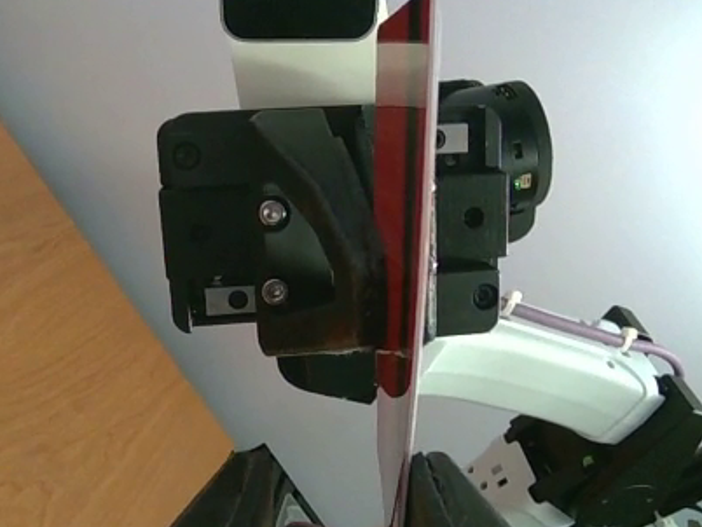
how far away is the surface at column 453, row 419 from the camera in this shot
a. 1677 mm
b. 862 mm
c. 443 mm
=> b.
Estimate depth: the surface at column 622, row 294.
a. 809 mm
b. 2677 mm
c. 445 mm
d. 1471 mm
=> a.
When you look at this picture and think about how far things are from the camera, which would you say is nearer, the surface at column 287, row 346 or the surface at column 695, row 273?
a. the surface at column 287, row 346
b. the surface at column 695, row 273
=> a.
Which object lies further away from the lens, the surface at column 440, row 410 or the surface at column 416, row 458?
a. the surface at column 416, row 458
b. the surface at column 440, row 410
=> b.
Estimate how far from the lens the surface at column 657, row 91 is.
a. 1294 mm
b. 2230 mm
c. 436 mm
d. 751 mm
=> d.
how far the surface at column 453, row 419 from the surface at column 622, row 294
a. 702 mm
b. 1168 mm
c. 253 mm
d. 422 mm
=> c.
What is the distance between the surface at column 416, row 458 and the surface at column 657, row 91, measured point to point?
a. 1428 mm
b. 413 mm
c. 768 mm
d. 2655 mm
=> c.
